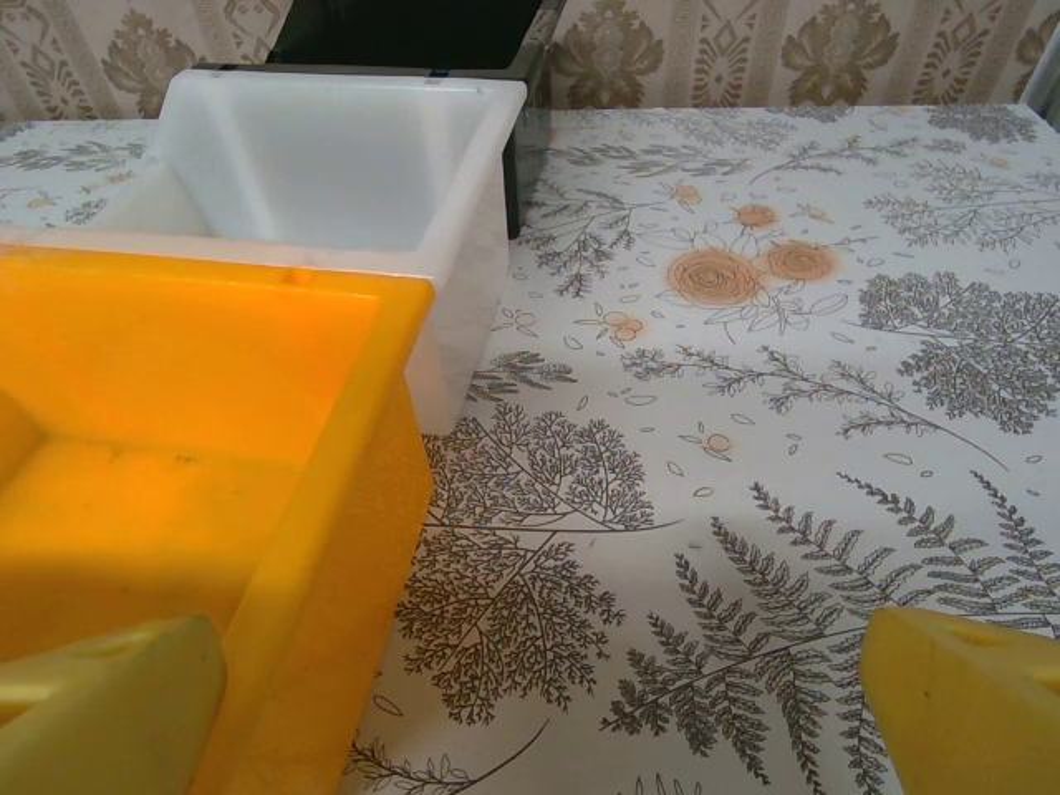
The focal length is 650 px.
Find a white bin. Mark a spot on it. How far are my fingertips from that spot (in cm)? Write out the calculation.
Where the fingertips would meet: pixel (543, 643), depth ≈ 9.3 cm
White bin: pixel (333, 173), depth ≈ 26.9 cm
Ahead = object depth - fingertip depth = 26.9 - 9.3 = 17.6 cm
Right of the fingertips ≈ -8.5 cm
Down from the fingertips ≈ -12.9 cm
Total distance = √(ahead² + right² + down²) = √(17.6² + (-8.5)² + (-12.9)²) = 23.4 cm
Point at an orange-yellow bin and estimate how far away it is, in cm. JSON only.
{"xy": [211, 451], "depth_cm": 21.6}
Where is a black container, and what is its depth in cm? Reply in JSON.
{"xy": [487, 40], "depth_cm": 35.2}
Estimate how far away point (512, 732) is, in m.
0.161
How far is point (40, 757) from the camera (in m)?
0.062
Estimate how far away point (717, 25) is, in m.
0.382
